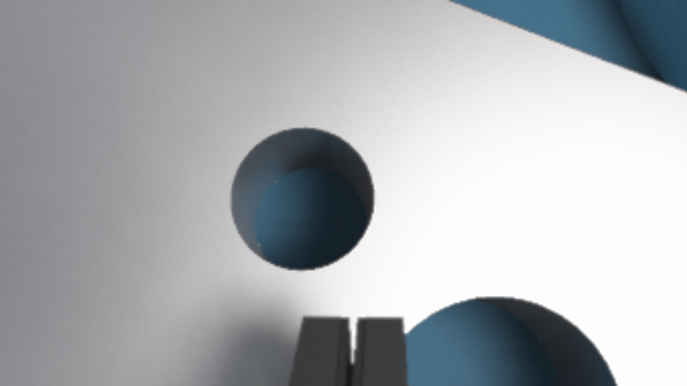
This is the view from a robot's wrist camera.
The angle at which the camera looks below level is 84°.
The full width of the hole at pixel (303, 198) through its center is 2.5 centimetres.
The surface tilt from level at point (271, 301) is 0°.
